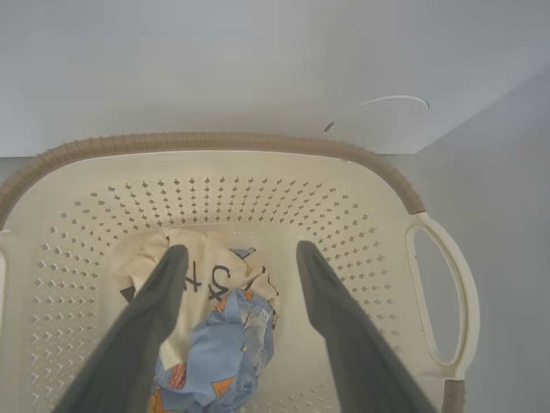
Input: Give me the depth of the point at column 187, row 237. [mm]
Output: 261
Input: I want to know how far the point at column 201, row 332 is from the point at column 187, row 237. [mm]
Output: 98
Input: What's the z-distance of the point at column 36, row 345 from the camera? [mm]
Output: 161
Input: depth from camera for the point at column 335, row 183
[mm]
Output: 256
